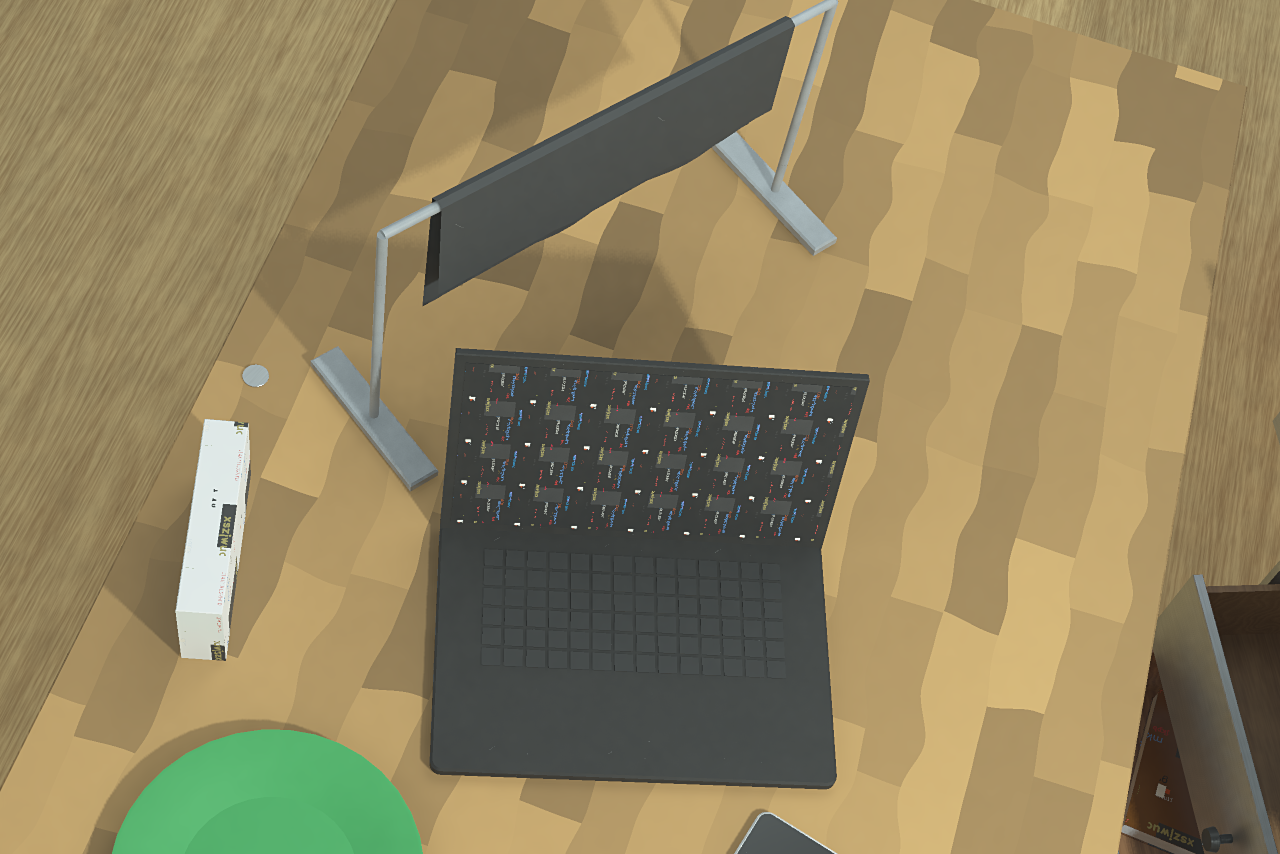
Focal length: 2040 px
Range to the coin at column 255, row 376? The coin at column 255, row 376 sits about 1.86 m away.
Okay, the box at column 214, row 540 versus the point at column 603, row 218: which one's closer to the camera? The box at column 214, row 540 is closest.
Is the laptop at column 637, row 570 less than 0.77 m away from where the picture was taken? no
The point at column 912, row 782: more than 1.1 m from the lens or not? yes
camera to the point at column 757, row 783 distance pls I'd say 1.71 m.
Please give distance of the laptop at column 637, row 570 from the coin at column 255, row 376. Around 0.39 m.
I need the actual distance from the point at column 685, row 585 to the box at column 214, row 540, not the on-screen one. My estimate is 0.41 m.
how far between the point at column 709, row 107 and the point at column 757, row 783 approx 0.59 m
